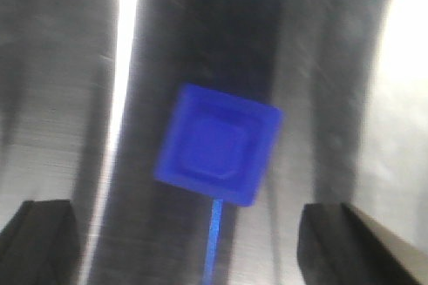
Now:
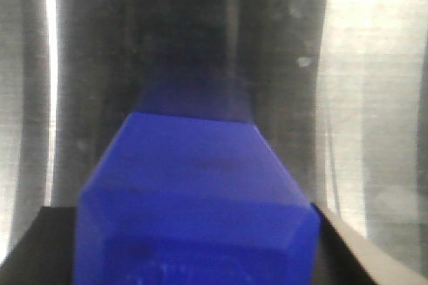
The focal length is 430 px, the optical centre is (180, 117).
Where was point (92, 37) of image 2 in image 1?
[181, 49]
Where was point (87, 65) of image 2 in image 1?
[176, 64]
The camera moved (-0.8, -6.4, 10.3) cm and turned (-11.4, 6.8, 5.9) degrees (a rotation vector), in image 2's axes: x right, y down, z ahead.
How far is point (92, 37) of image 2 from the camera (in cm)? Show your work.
In image 1: (181, 49)
Lens distortion: small
Without the rotation = (181, 49) rotated by (11.4, -6.8, -5.9) degrees = (116, -41)
Disparity in y = -41 - 37 = -78 px
Pixels from centre = -41 - 117 = -158 px
Depth = (focal length * move down - pixels from centre * move ahead) / disparity = (430 * (-6.4) - (-158) * 10.3) / (-78) = (-2752 - (-1627.4)) / (-78) = -1124.6 / (-78) = 14.4 cm
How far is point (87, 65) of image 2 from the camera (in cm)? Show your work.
In image 1: (176, 64)
Lens distortion: small
Without the rotation = (176, 64) rotated by (11.4, -6.8, -5.9) degrees = (113, -24)
Disparity in y = -24 - 65 = -89 px
Pixels from centre = -24 - 117 = -141 px
Depth = (focal length * move down - pixels from centre * move ahead) / disparity = (430 * (-6.4) - (-141) * 10.3) / (-89) = (-2752 - (-1452.3)) / (-89) = -1299.7 / (-89) = 14.6 cm
